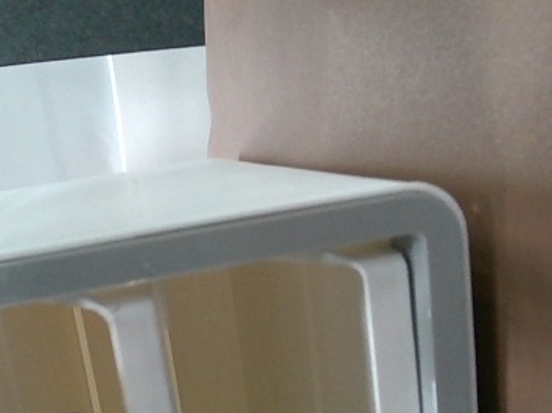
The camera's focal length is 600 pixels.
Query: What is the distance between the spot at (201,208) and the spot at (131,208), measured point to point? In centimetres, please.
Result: It comes to 3.7 cm.
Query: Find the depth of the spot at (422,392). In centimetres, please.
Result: I'd estimate 16.8 cm.
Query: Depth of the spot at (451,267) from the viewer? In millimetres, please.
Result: Somewhere near 161 mm.
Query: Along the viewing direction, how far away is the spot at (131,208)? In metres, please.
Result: 0.191 m from the camera.
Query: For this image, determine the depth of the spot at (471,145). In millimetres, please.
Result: 169 mm.
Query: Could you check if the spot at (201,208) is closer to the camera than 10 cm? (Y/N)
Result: N.
